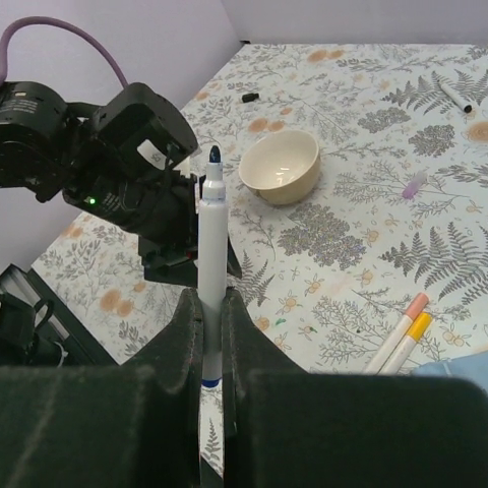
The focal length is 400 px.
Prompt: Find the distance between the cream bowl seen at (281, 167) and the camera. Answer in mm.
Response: 600 mm

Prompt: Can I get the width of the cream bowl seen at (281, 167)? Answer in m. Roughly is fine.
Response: 0.12 m

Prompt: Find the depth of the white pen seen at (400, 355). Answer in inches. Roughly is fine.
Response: 15 in

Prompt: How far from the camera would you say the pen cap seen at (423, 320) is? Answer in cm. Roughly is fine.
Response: 40 cm

